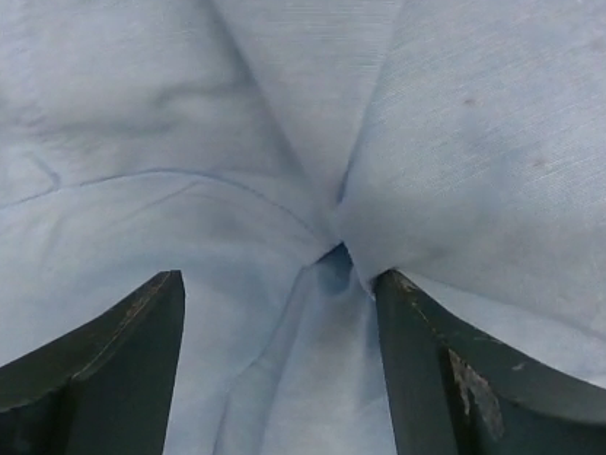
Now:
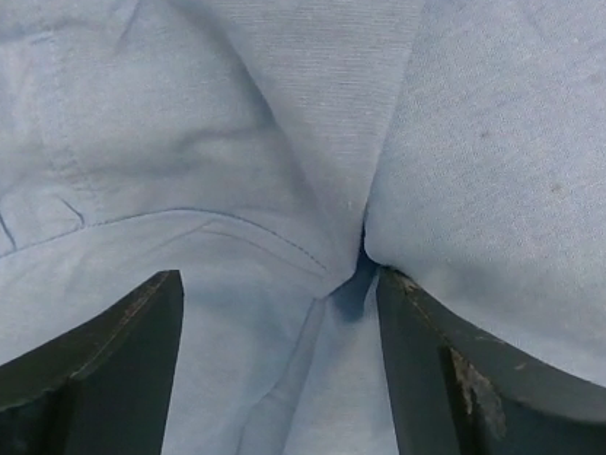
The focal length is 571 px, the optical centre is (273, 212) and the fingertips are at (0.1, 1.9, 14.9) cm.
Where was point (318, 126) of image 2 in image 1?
[299, 85]
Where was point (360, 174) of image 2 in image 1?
[341, 139]
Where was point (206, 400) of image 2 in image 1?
[190, 370]
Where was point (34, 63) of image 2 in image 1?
out of view
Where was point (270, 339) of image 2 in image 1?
[256, 307]
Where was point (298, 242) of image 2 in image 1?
[286, 206]
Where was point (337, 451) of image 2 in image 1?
[320, 422]
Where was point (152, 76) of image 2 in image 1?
[124, 25]
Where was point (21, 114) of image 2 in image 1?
out of view
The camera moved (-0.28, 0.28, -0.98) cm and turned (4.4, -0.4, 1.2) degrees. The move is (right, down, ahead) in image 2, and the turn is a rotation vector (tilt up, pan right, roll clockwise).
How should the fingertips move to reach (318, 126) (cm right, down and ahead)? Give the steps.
In image 1: (299, 85)
Lens distortion: too large to triangulate
Estimated depth: about 14.2 cm
Right of the camera = (x - centre x) * depth / focal length = (318 - 273) * 14.2 / 571 = 1.1 cm
Down from the camera = (y - centre y) * depth / focal length = (126 - 212) * 14.2 / 571 = -2.1 cm
Offset = (right, down, depth) - fingertips = (1.1, -2.1, 14.2) - (0.1, 1.9, 14.9) = (1.0, -4.0, -0.7) cm
Is that point where the fingertips would close? no
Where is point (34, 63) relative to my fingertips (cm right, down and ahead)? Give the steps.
In image 1: out of view, so can't triangulate
Estimated depth: about 15.1 cm
Right of the camera = (x - centre x) * depth / focal length = (34 - 273) * 15.1 / 571 = -6.3 cm
Down from the camera = (y - centre y) * depth / focal length = (63 - 212) * 15.1 / 571 = -3.9 cm
Offset = (right, down, depth) - fingertips = (-6.3, -3.9, 15.1) - (0.1, 1.9, 14.9) = (-6.4, -5.8, 0.2) cm
Is that point where the fingertips would close? no
